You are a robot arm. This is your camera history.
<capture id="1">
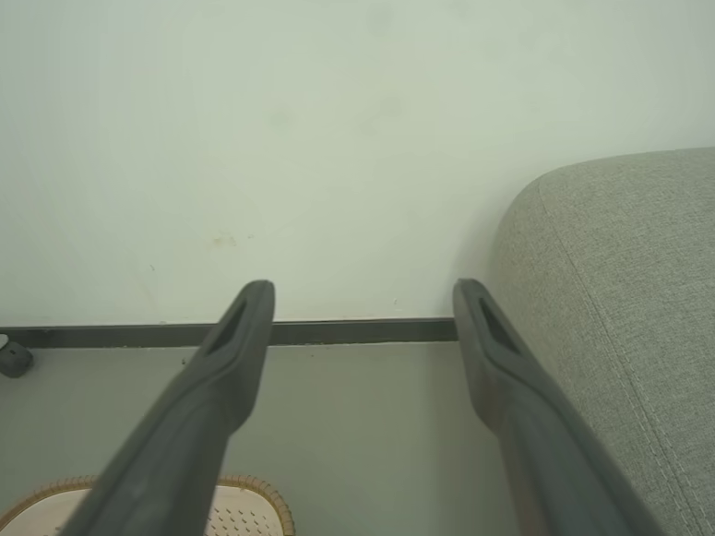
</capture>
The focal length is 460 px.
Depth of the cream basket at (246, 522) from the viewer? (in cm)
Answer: 44.4 centimetres
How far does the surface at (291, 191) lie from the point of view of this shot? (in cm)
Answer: 58.8 centimetres
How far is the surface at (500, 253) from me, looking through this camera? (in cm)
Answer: 46.4 centimetres
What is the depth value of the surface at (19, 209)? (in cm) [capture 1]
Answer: 65.8 centimetres
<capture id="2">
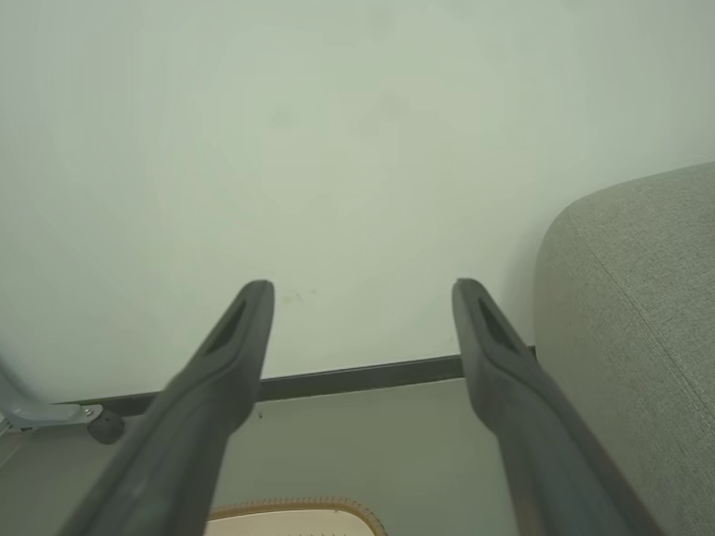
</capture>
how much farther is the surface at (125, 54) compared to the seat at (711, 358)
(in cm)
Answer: 31.0 centimetres
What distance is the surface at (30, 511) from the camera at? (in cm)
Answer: 75.3 centimetres
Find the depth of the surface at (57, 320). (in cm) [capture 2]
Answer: 81.5 centimetres
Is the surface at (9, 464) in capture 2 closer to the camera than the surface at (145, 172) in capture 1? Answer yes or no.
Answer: no
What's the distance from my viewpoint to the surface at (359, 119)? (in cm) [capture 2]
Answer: 57.0 centimetres
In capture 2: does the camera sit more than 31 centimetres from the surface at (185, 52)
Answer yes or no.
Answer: yes
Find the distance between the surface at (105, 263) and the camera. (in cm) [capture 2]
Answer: 73.9 centimetres
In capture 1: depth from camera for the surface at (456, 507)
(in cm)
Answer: 50.8 centimetres
